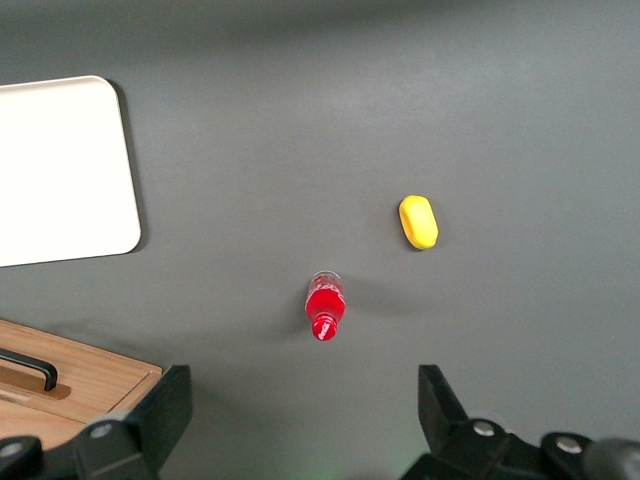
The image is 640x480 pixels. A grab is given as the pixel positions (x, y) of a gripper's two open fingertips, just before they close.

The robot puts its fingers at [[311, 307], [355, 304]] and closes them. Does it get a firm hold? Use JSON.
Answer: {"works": false, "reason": "slips"}

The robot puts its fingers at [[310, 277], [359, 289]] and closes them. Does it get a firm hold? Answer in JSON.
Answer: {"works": false, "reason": "misses"}

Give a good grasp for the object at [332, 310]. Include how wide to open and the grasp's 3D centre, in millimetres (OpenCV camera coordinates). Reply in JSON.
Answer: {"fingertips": [[301, 320], [345, 319]], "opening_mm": 54, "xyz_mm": [-1, 97, 473]}

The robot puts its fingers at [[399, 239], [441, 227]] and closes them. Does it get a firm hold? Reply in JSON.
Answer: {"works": true}

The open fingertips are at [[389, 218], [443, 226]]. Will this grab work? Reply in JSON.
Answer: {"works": true}

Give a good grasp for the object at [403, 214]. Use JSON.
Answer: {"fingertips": [[396, 229], [436, 214]]}

